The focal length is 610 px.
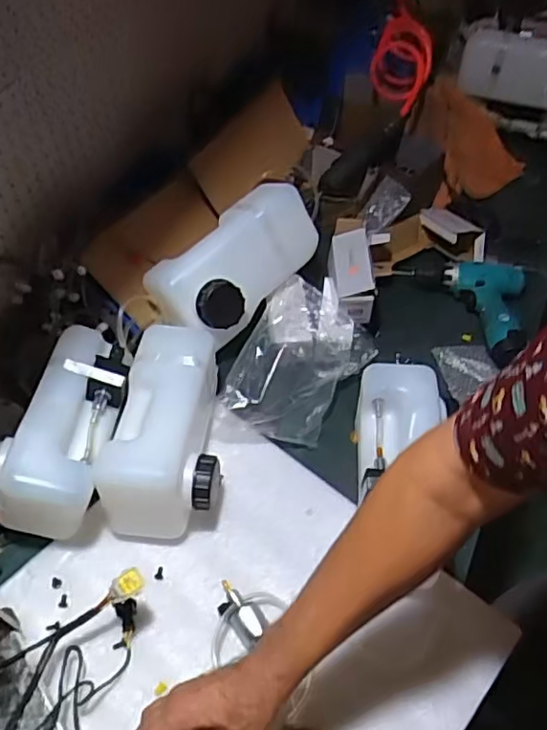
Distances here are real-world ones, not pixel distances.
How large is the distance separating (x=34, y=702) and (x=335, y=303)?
630 millimetres

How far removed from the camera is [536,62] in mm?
1234

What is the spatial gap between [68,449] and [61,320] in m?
0.284

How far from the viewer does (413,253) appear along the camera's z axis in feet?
3.645

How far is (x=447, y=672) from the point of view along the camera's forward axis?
66.2 centimetres

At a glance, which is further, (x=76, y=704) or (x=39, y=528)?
(x=39, y=528)

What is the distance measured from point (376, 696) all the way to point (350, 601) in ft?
0.818

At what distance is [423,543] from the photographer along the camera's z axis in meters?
0.462

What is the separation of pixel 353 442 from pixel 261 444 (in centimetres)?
13.5

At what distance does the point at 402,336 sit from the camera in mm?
989

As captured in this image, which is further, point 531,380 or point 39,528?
point 39,528

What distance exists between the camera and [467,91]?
1.305 meters

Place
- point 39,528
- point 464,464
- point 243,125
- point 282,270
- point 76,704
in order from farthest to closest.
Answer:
point 243,125, point 282,270, point 39,528, point 76,704, point 464,464

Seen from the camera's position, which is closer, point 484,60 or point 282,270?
point 282,270

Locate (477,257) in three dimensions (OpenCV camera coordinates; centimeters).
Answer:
(34.7, -18.1, 104.2)

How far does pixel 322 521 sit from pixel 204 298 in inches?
13.47

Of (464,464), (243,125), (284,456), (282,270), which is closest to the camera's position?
(464,464)

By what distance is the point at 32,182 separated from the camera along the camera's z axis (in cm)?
91.2

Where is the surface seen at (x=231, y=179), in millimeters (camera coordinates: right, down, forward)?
(-84, -383, 1321)

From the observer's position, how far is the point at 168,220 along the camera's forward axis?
994 mm

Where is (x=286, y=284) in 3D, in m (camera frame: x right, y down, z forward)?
(0.021, -0.121, 0.952)

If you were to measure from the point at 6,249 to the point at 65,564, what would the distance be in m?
0.453

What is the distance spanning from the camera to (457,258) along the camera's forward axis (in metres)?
1.057
